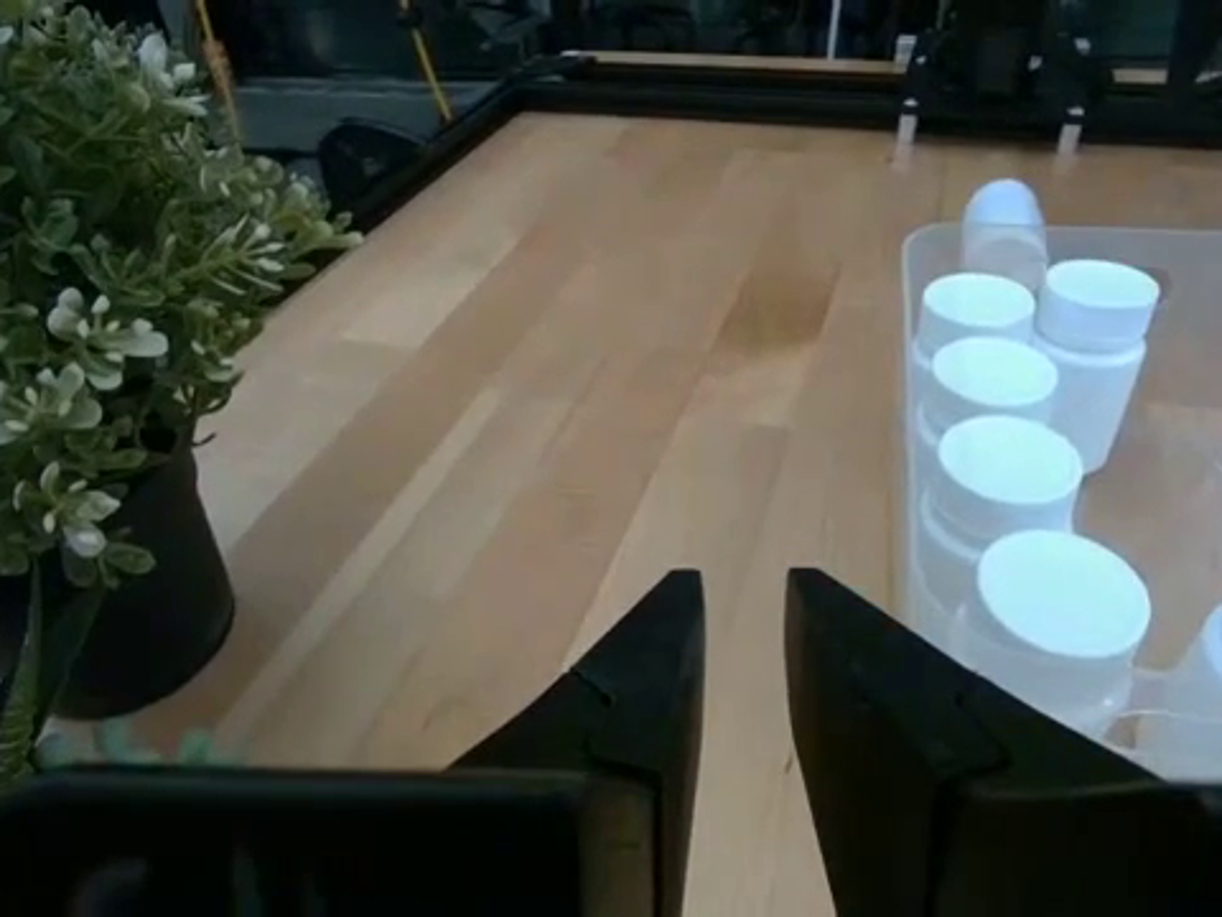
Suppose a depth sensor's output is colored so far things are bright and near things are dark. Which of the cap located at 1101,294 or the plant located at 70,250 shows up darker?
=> The plant.
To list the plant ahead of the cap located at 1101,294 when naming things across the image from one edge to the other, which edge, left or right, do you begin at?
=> Left.
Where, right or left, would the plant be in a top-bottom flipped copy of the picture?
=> Left.
